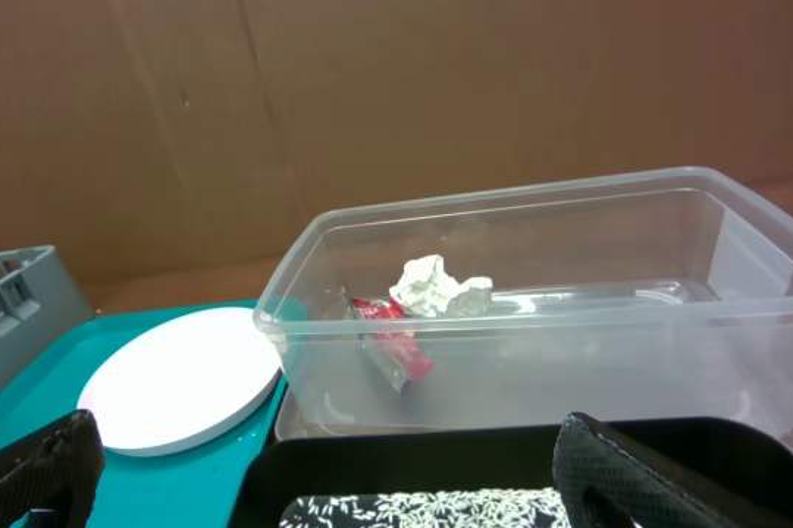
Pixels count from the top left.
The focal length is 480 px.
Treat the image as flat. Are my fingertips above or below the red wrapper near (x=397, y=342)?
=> The fingertips appear below the red wrapper near (x=397, y=342) in the image.
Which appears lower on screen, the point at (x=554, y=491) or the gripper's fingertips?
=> The point at (x=554, y=491) is lower in the image.
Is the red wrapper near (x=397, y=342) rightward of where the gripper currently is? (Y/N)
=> Y
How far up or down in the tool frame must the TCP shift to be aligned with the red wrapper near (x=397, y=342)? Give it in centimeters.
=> In the gripper frame, the vertical correction needed to align with the red wrapper near (x=397, y=342) is 8.8 cm down.
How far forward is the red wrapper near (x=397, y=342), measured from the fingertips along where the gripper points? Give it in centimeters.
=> To be level with the red wrapper near (x=397, y=342), the gripper must still advance 16.3 cm.
